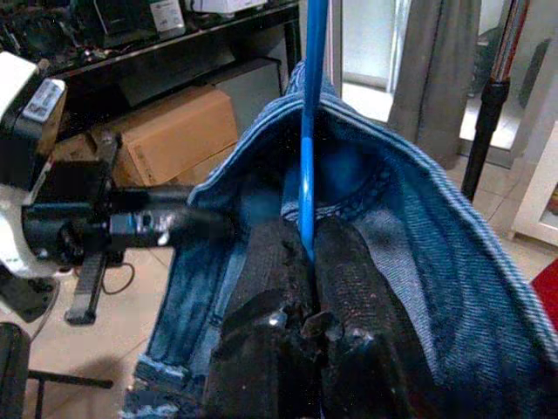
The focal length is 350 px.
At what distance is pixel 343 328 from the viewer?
5.8cm

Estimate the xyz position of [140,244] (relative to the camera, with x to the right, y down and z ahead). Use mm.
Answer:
(-76, 22, 193)

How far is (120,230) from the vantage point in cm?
19.2

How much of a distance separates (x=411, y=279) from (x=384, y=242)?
0.01 m

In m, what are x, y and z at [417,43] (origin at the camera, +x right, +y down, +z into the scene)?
(0.454, -0.530, 1.144)

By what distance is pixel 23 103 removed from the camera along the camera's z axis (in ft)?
0.48

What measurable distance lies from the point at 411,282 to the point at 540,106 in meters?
1.36

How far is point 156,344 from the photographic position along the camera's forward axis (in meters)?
0.21

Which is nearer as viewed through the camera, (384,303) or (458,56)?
(384,303)

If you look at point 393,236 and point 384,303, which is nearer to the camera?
point 384,303

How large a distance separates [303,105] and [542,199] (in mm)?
1166

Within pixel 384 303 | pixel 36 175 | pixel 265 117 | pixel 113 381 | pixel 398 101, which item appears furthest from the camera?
pixel 398 101

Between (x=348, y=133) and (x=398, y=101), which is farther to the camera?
(x=398, y=101)

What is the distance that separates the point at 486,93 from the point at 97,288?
58.3 cm

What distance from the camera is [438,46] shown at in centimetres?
111.9

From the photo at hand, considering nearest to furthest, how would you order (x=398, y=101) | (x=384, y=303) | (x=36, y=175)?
(x=384, y=303) < (x=36, y=175) < (x=398, y=101)

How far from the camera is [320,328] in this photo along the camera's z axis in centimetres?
6.1

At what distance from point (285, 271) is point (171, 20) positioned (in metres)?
1.28

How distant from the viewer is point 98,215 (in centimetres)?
18.9

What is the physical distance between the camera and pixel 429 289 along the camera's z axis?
0.10 metres

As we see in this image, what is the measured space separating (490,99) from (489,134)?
58 millimetres

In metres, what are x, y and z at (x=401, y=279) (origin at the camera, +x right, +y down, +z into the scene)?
(0.040, 0.024, 0.114)

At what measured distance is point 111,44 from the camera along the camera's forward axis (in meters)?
1.03
